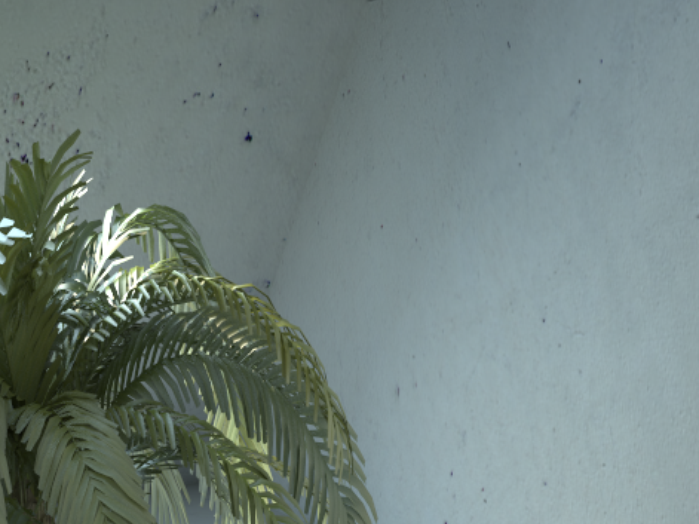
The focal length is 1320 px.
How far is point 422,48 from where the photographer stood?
2.74 metres

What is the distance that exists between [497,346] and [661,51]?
675mm

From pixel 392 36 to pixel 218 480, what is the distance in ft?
4.65

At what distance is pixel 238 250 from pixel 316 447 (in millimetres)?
1398

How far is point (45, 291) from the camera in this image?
1.85 m

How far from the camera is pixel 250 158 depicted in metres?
3.04

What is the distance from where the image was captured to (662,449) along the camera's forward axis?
220cm

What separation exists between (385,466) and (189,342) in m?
1.16

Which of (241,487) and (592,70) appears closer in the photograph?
(241,487)

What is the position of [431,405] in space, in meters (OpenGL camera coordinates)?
(0.17, -0.30, -2.77)

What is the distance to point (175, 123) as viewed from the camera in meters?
2.88

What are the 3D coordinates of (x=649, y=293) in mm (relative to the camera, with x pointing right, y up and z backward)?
(499, -53, -2215)

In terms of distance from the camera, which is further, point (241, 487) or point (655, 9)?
point (655, 9)

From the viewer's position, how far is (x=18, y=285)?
5.75ft

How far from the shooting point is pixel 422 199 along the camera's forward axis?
2764 millimetres

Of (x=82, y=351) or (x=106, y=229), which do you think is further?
(x=106, y=229)

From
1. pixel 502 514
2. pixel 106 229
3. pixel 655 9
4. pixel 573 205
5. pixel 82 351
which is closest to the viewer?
pixel 82 351

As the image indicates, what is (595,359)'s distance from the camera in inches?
91.8

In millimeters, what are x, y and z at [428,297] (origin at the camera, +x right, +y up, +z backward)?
(164, -75, -2762)

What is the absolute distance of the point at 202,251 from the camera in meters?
2.07

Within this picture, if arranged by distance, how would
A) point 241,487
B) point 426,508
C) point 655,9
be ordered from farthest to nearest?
point 426,508, point 655,9, point 241,487

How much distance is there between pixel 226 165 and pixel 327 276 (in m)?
0.35

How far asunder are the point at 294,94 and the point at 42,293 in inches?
49.3
